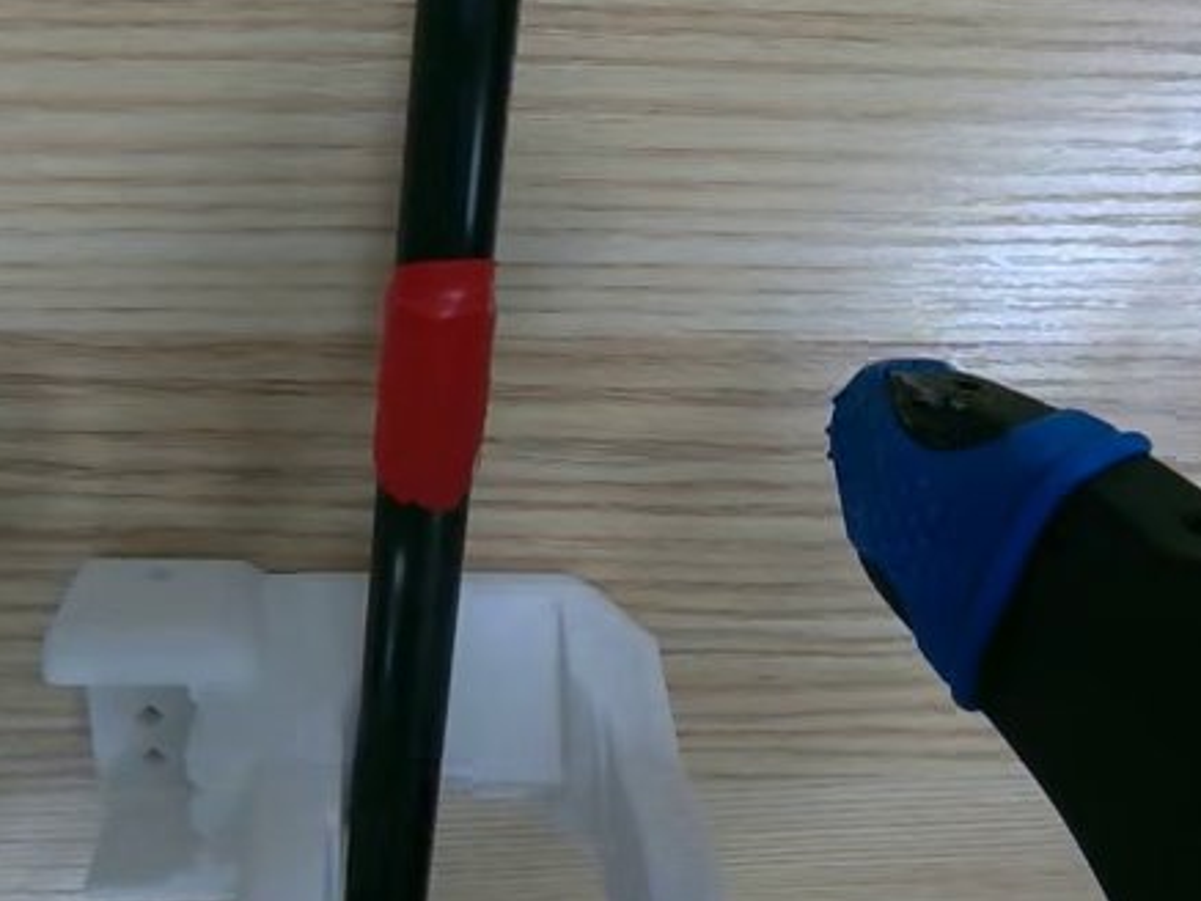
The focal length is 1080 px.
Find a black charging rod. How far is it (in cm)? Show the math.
Pixel: (465, 34)
Opposite edges: (382, 356), (486, 366)
Size in pixels = √((486 − 382)² + (366 − 356)²) = 104 px
True size ≈ 1.2 cm
Depth = focal length × true size / size in pixels = 1080 × 1.2 / 104 = 12.5 cm
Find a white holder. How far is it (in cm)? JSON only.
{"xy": [529, 759], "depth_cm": 15.9}
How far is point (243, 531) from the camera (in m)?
0.167
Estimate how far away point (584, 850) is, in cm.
19.8
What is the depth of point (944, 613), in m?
0.095
